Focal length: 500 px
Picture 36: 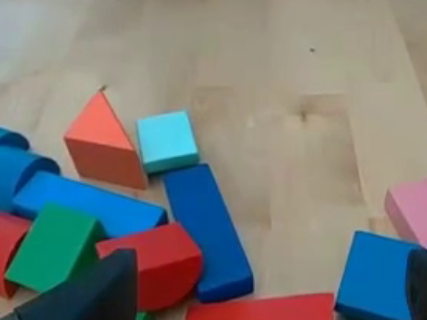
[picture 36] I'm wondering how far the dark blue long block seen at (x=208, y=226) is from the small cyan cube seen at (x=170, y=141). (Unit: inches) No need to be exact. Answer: Straight-line distance, the small cyan cube seen at (x=170, y=141) to the dark blue long block seen at (x=208, y=226): 2 inches.
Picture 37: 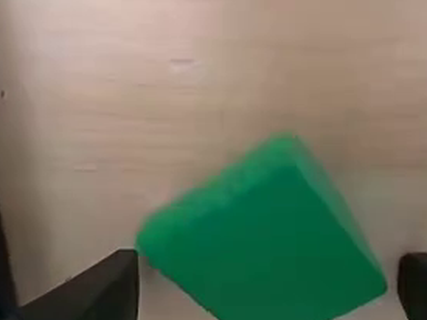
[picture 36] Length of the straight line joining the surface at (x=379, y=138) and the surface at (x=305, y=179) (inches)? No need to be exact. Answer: distance from the surface at (x=379, y=138) to the surface at (x=305, y=179) is roughly 2 inches
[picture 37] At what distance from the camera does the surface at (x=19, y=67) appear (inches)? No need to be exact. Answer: Relative to the camera, the surface at (x=19, y=67) sits at a depth of 4 inches.
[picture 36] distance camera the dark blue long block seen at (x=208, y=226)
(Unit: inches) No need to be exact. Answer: The dark blue long block seen at (x=208, y=226) appears at a camera distance of 9 inches.
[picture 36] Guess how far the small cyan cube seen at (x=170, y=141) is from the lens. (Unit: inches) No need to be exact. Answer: The picture puts the small cyan cube seen at (x=170, y=141) at a depth of 10 inches.
